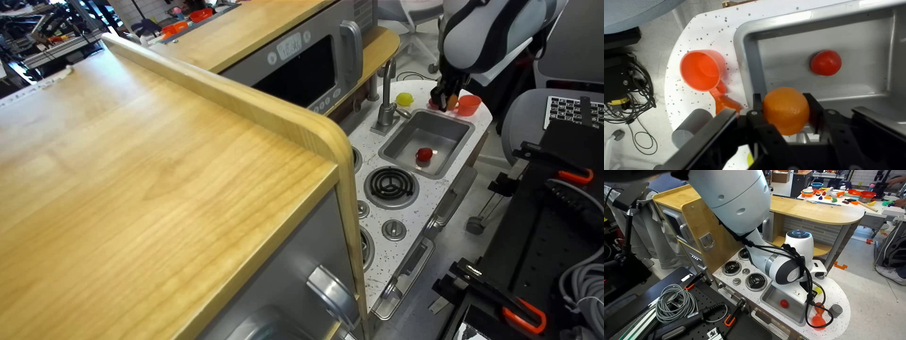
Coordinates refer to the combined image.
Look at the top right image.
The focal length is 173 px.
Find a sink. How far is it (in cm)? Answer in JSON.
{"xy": [787, 56], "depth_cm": 28.9}
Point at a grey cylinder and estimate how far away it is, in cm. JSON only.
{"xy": [693, 125], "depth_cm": 29.8}
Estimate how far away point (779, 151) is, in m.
0.079
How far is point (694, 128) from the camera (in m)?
0.291
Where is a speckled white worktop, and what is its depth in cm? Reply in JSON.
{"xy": [711, 33], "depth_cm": 25.3}
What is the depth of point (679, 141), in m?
0.284
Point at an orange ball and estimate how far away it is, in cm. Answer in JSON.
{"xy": [786, 110], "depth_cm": 14.0}
